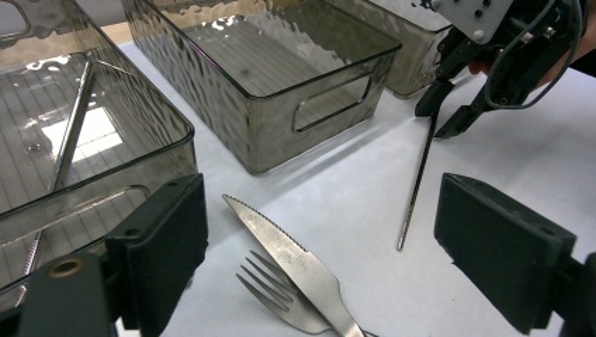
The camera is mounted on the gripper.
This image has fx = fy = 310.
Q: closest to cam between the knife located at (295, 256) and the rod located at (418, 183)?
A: knife
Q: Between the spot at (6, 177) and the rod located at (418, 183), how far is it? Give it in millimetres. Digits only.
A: 311
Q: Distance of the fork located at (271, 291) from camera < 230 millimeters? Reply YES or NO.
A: YES
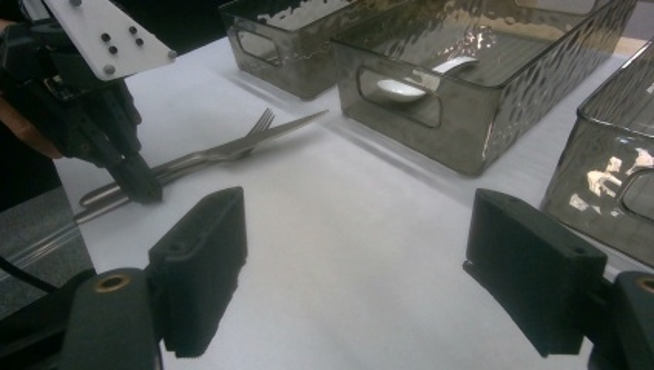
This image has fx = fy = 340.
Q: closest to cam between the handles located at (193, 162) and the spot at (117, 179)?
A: spot at (117, 179)
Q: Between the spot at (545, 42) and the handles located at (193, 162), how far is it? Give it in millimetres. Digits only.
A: 409
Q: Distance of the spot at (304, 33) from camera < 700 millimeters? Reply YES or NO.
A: YES
